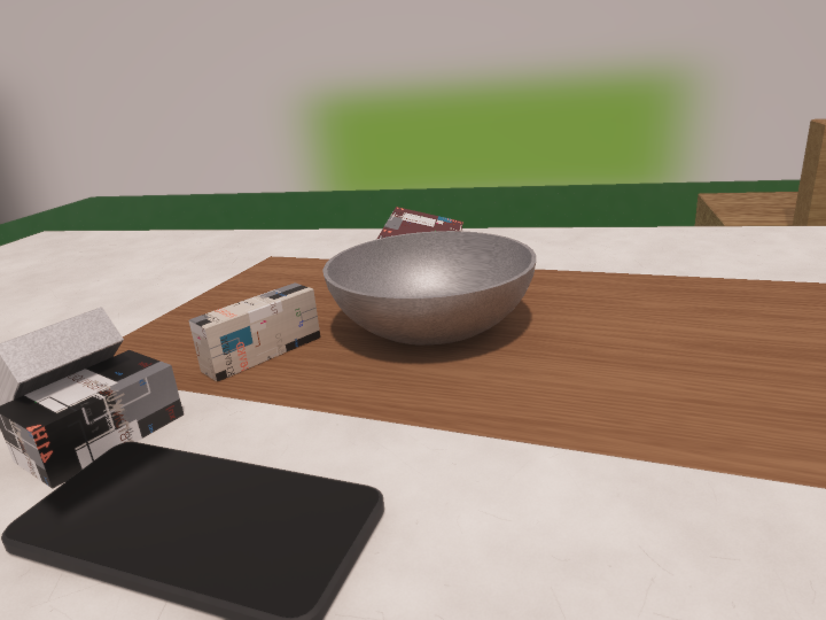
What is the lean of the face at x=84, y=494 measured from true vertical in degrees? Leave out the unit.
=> 90
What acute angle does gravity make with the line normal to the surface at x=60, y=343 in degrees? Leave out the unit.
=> 51
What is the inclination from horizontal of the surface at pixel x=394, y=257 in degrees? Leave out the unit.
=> 68
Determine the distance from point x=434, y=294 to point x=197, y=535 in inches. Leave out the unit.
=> 11
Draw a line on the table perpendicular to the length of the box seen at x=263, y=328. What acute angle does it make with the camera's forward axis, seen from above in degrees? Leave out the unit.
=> 45
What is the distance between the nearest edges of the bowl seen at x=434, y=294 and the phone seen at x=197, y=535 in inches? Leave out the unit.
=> 5
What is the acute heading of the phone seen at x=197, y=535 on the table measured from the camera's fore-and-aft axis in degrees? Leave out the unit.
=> 68
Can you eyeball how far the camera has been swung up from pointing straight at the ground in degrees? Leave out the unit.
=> 68
